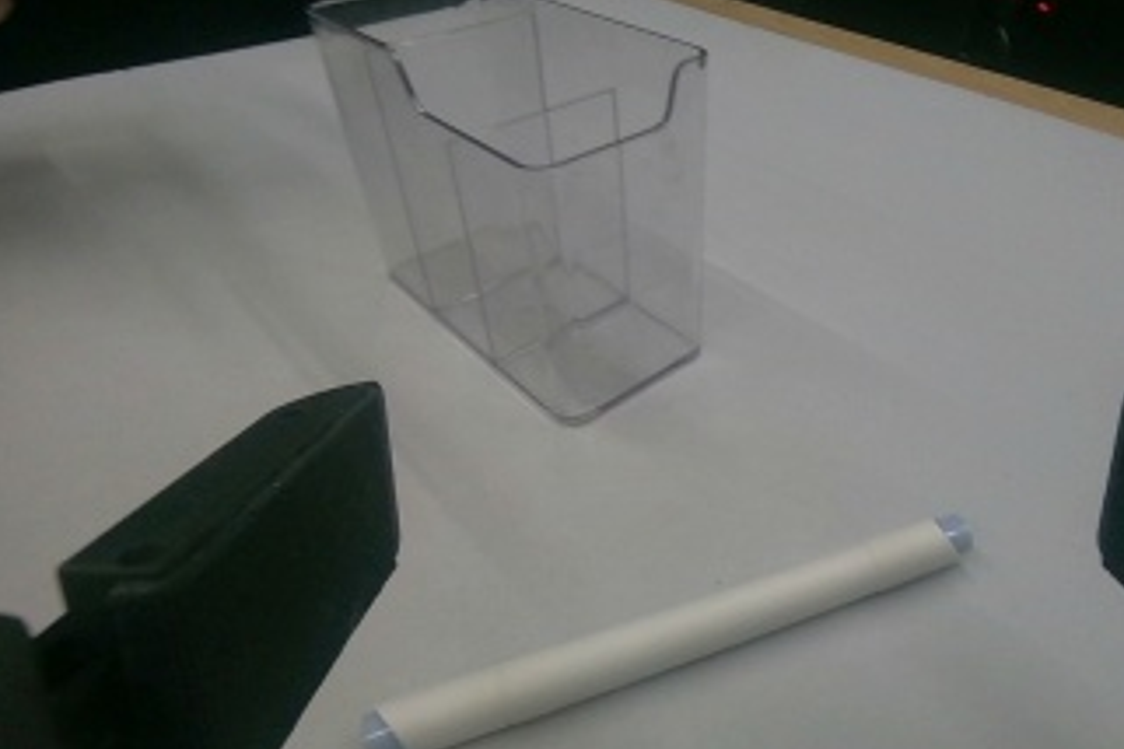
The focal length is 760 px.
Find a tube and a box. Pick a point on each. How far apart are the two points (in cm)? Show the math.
Tube: at (660, 635), depth ≈ 17.2 cm
Box: at (523, 187), depth ≈ 18.7 cm
Difference in the image plane ≈ 11.0 cm
Depth difference = 18.7 − 17.2 = 1.5 cm
Total distance = √(difference in the image plane² + depth difference²) = √(11.0² + 1.5²) = 11.1 cm
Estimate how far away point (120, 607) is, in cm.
5.1
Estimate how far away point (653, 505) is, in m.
0.21
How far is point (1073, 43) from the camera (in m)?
1.80
